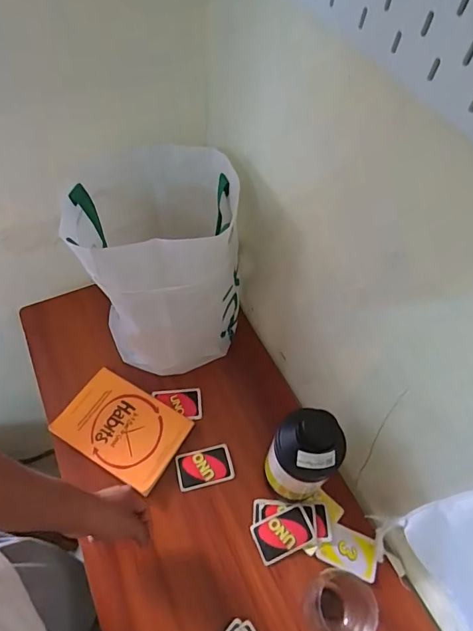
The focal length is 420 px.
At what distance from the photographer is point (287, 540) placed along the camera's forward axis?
0.635 meters

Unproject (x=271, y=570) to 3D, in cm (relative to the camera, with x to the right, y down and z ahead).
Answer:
(5.0, 36.6, 62.0)

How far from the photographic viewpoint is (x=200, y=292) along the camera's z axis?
1.959ft

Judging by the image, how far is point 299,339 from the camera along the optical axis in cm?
70.5

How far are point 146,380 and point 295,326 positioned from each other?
0.288 m

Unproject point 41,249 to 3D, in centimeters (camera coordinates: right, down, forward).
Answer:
(-34.0, -11.5, 73.4)

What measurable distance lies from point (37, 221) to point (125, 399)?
0.333 meters

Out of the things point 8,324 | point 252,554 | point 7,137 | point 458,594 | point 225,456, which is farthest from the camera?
point 8,324

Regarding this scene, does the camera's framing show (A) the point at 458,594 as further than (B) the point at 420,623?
No

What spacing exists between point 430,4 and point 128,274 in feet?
1.374

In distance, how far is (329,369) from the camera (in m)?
0.673

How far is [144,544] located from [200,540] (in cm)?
8.5

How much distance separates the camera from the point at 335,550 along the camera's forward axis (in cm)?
63.9

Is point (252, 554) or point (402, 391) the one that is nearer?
point (402, 391)

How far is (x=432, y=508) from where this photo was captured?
457mm

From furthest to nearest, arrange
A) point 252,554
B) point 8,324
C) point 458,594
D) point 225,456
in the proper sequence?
point 8,324 > point 225,456 > point 252,554 > point 458,594

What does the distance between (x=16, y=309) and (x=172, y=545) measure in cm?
51.4

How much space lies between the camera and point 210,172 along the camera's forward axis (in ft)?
2.279

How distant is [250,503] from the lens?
2.200 ft

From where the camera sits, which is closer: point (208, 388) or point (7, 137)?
point (7, 137)

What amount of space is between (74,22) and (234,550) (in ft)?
2.274

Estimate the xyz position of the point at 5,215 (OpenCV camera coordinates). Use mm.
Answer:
(-364, -158, 663)

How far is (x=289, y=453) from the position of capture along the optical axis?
1.792 ft
